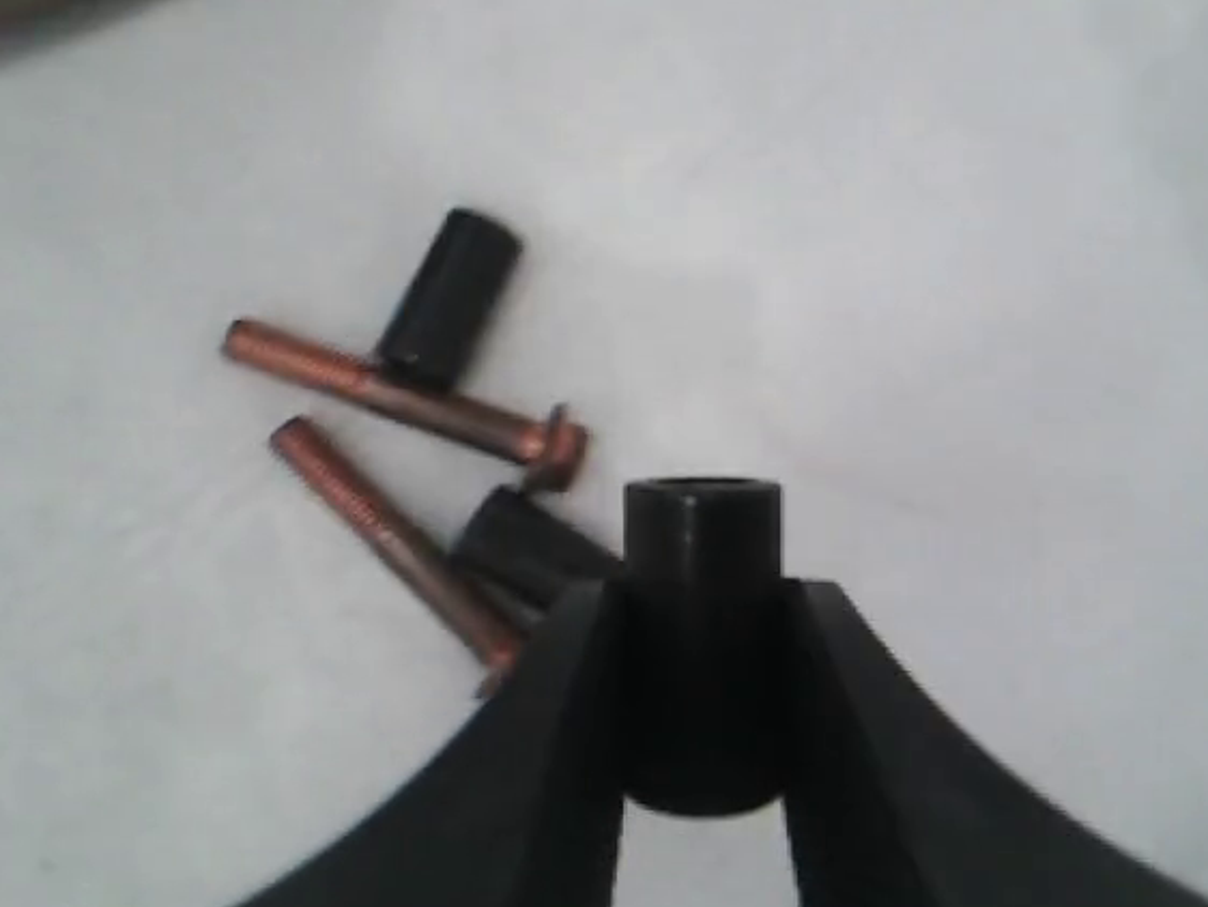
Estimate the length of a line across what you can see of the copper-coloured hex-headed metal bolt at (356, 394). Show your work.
Physical size ≈ 8.4 cm
Opposite edges: (234, 360), (582, 458)
Size in pixels = √((582 − 234)² + (458 − 360)²) = 362 px
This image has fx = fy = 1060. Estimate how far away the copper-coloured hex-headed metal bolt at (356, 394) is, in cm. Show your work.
Distance from the camera = focal length × physical size ÷ size in pixels = 1060 × 8.4 ÷ 362 = 24.6 cm
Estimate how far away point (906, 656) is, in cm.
29.6
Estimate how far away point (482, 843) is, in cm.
6.9
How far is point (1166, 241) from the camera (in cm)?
36.4
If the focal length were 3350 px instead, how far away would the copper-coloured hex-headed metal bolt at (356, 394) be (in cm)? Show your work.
Distance from the camera = focal length × physical size ÷ size in pixels = 3350 × 8.4 ÷ 362 = 77.7 cm
